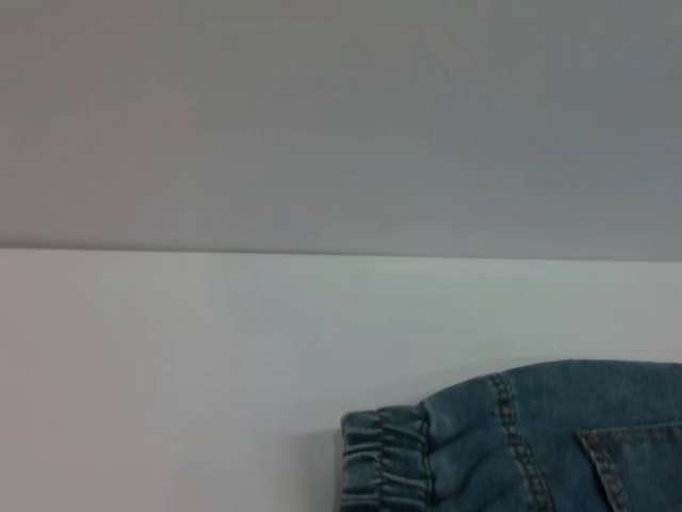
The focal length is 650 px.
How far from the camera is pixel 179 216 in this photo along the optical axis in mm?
398

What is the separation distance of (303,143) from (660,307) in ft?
0.843

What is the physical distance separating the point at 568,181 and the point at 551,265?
0.227ft

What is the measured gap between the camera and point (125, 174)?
1.226 feet

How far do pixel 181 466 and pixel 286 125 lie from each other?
0.608 feet

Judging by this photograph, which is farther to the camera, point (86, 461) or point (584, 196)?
point (584, 196)

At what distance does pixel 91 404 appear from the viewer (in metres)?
0.324

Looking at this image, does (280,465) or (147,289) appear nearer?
(280,465)

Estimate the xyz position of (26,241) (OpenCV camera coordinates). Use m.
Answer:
(-0.192, -0.012, 0.408)

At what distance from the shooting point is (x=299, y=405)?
1.101 feet

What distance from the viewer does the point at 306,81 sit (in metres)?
0.344

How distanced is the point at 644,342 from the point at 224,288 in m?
0.259

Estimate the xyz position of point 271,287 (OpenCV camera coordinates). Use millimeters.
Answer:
(-40, 17, 406)

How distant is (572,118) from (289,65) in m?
0.167

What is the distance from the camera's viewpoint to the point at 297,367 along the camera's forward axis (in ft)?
1.169

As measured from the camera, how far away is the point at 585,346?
39.2 cm

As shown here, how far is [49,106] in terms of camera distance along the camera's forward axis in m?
0.339

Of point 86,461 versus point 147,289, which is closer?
point 86,461

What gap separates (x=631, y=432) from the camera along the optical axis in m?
0.339

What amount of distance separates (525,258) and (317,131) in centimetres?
18.2

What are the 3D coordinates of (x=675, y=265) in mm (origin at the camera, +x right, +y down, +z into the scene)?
(243, 3, 468)
